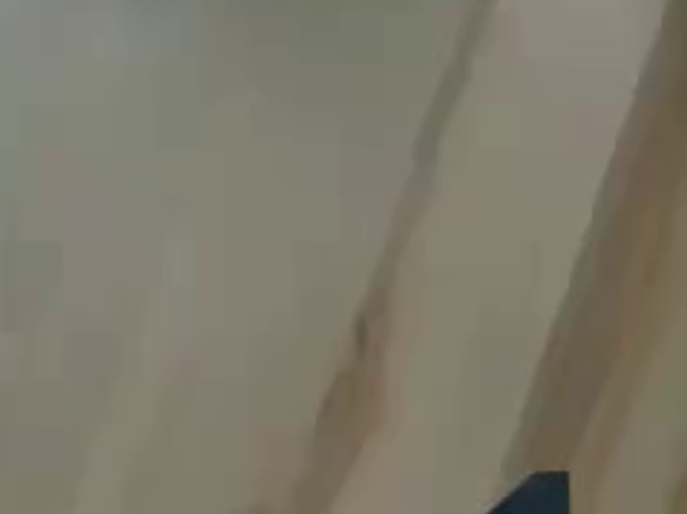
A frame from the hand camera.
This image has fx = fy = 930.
> Please report the distance between the lens and the spot at pixel 231,423. Report lengths in mm. Use a full sentence.
The camera sees the spot at pixel 231,423 at a depth of 238 millimetres.
> distance camera the spot at pixel 73,222
Report lengths in mm. Use a full sentence.
The distance from the camera to the spot at pixel 73,222 is 239 millimetres.
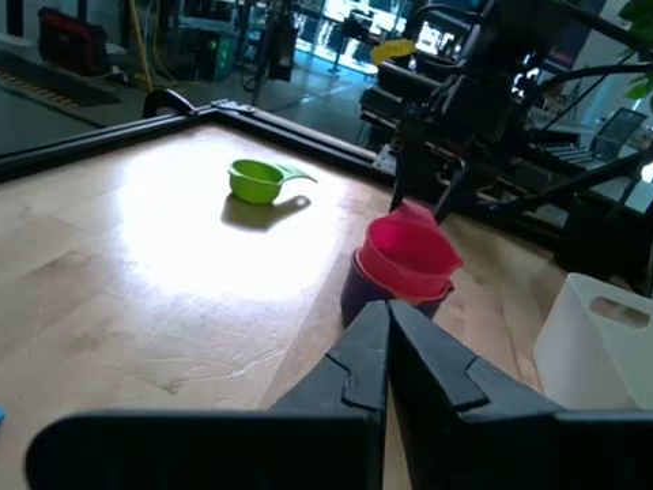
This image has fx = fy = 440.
> Please report the distance between the lens and the spot at pixel 285,208. Report lengths in mm. Use a full sentence.
The camera sees the spot at pixel 285,208 at a depth of 558 millimetres.
> distance camera the spot at pixel 78,29
Report lengths in mm. Use a full sentence.
The distance from the camera to the spot at pixel 78,29 is 3886 millimetres.
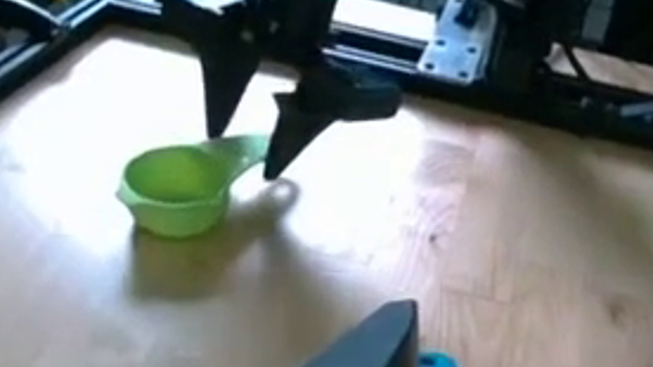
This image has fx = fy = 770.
> Please report the distance between the lens and the spot at pixel 188,219. Report lengths in mm. Use a full sentence.
The camera sees the spot at pixel 188,219 at a depth of 517 millimetres.
> distance camera the spot at pixel 197,339
Report lengths in mm. Use a full sentence.
The distance from the camera to the spot at pixel 197,339 is 457 millimetres.
